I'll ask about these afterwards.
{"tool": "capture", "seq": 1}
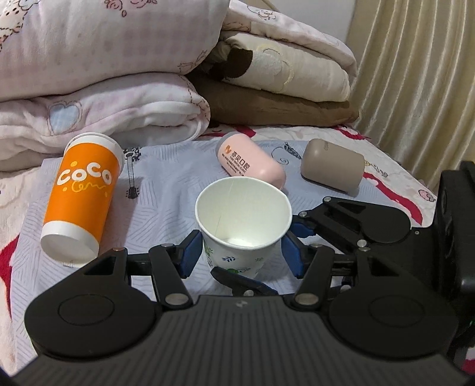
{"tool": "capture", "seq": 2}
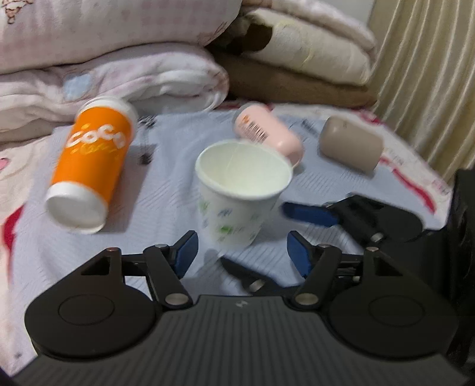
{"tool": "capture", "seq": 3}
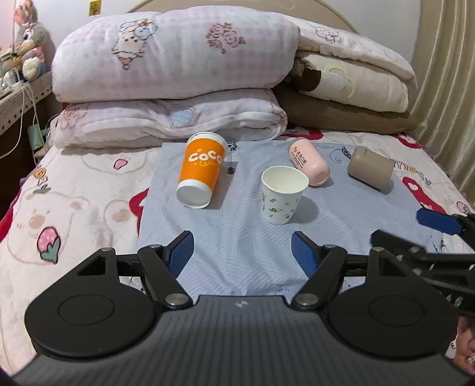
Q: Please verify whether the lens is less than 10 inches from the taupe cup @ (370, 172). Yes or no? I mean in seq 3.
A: No.
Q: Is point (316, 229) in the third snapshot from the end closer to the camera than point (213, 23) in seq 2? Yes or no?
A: Yes.
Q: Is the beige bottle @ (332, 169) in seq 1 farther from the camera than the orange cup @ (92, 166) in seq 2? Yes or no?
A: Yes.
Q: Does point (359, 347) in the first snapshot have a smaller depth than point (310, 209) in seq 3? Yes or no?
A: Yes.
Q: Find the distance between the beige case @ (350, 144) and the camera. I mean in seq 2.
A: 12.7 inches.
